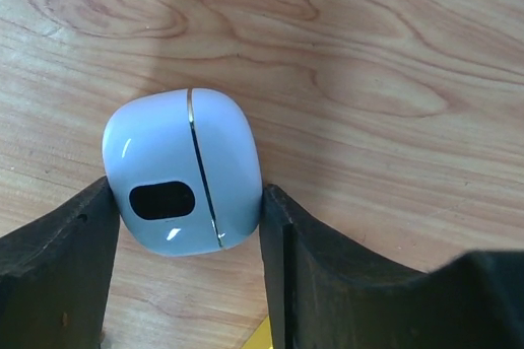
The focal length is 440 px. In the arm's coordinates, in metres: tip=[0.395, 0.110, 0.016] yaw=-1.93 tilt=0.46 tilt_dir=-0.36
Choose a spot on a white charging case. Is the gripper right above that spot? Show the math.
White charging case: pixel (179, 143)
Going straight down, the gripper lands at: (188, 189)
Gap right in the picture ~ -0.001 m
Gap up in the picture ~ 0.026 m
Picture right, in the arm's axes = (cos(yaw), sin(yaw)) = (cos(-1.93), sin(-1.93)) = (-0.352, -0.936)
Picture up, in the arm's axes = (-sin(yaw), cos(yaw)) = (0.936, -0.352)
Move = gap right * picture right + gap up * picture up = -0.001 * (-0.352, -0.936) + 0.026 * (0.936, -0.352) = (0.025, -0.008) m
Target = tip + move = (0.395, 0.110) + (0.025, -0.008) = (0.420, 0.102) m
Length of the move = sqrt(0.025**2 + (-0.008)**2) = 0.026 m
Lined up (within 0.02 m)? 0.026 >= 0.02, so no
